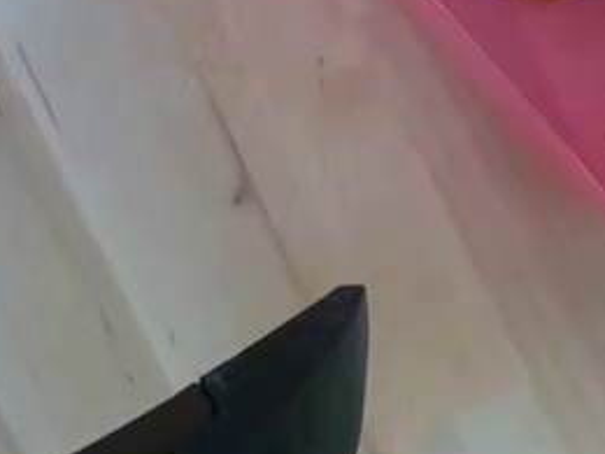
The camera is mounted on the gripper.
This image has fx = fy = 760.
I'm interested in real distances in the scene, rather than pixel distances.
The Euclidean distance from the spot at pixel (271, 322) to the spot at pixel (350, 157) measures 2.0 inches.
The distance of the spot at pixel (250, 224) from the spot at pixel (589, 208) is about 3.8 inches.
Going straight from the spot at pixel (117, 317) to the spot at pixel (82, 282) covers 0.5 inches.
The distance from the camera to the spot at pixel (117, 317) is 8.8 inches.
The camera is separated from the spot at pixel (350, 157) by 8.5 inches.
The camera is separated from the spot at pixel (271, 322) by 8.6 inches.
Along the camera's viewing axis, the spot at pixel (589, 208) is 8.1 inches out.
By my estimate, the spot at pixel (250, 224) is 8.6 inches from the camera.
